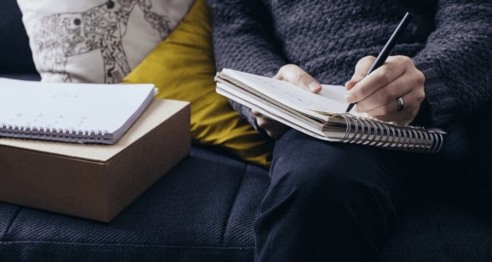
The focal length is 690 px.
The camera sees the pen @ (387, 47) at a depth of 68 cm.
The camera sees the spiral notebook @ (322, 113) at a depth of 62 cm.
The camera sees pixel (242, 203) at a depth of 78 cm.
The camera sees the notebook spiral binding @ (392, 136) at a depth of 65 cm.
The camera sees pixel (317, 158) at a depth of 66 cm.
